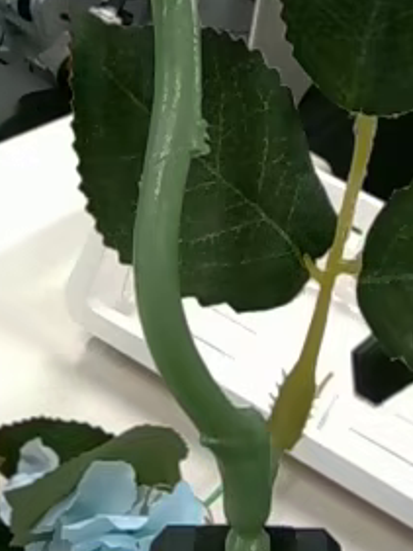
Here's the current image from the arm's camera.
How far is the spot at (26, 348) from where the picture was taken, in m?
0.581 meters.
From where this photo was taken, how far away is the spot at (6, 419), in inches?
20.5 inches.
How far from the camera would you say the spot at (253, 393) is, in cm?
61.1 centimeters.
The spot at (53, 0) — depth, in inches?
76.6 inches.
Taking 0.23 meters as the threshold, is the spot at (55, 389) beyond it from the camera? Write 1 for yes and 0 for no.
1
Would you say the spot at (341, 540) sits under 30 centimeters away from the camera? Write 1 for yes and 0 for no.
0
